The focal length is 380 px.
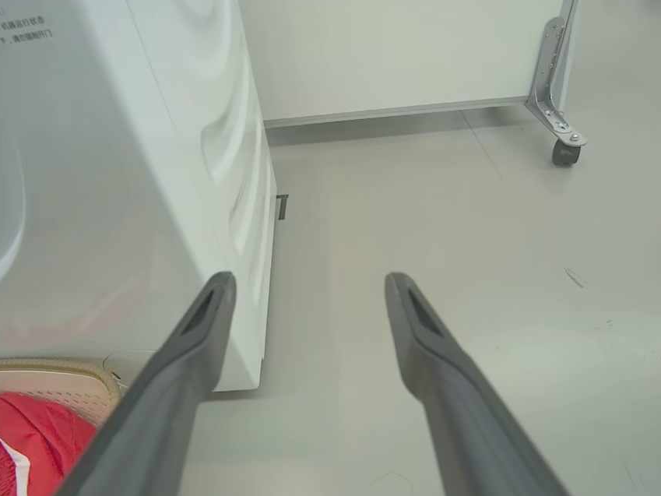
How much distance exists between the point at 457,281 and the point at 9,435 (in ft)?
1.95

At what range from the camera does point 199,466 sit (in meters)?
0.40

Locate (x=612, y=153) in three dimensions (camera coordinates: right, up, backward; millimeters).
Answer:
(564, 188, -816)

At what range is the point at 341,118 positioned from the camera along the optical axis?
88.1 centimetres

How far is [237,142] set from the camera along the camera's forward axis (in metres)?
0.49

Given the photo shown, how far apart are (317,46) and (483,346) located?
632 millimetres

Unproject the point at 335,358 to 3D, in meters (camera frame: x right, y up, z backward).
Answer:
(0.005, -0.149, -0.503)

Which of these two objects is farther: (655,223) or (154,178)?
(655,223)

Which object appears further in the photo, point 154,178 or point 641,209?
point 641,209

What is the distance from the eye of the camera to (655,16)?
56.86 inches

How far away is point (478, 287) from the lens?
1.906 feet

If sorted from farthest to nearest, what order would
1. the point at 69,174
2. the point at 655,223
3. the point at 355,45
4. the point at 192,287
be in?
the point at 355,45 → the point at 655,223 → the point at 192,287 → the point at 69,174

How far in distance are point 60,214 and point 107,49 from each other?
0.12 meters

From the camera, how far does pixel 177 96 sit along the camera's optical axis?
0.29 meters

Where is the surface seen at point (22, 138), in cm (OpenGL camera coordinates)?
(-18.4, 6.7, -21.2)

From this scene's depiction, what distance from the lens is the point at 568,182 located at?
0.75 metres

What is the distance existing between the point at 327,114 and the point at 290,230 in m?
0.31

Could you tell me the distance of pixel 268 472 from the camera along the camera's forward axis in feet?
1.30

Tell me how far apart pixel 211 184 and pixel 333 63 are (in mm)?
560

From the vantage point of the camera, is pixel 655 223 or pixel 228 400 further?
pixel 655 223

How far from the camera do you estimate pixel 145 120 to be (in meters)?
0.23

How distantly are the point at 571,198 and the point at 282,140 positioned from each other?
0.65 m

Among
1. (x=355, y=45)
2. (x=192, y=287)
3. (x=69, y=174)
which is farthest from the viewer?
(x=355, y=45)
